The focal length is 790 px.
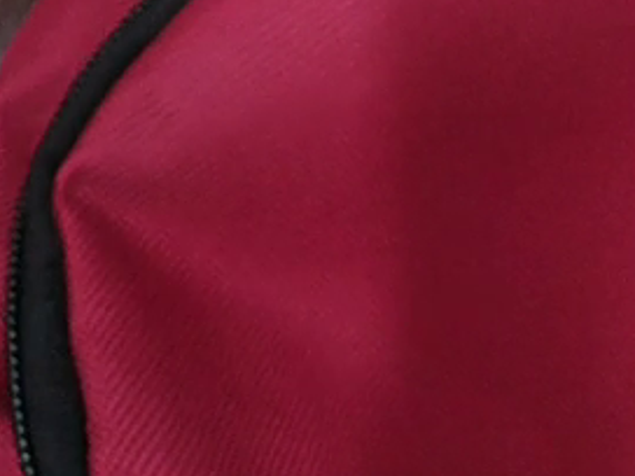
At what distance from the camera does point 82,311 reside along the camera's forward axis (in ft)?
0.295

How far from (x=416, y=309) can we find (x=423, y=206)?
1.5cm

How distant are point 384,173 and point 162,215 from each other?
0.032m

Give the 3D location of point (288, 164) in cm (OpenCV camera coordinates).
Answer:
(-0.4, -1.0, 10.5)

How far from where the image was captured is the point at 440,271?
11.6 cm

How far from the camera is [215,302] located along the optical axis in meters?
0.098

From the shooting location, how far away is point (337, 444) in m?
0.101

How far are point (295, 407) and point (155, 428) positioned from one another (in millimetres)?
20

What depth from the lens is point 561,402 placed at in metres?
0.123

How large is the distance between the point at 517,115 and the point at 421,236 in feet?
0.084

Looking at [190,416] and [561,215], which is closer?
[190,416]

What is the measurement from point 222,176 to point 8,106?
3.9 centimetres

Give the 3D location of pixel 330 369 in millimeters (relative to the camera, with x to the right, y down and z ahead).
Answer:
(2, 17, 104)

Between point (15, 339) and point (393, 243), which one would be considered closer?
point (15, 339)

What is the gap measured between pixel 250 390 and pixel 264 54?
0.043 meters

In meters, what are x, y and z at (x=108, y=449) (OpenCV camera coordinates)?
(-0.023, 0.023, 0.084)

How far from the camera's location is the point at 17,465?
3.80 inches

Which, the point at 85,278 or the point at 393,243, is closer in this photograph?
the point at 85,278

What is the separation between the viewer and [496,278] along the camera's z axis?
4.74 inches

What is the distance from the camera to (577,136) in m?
0.125

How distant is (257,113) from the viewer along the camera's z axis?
0.103 m
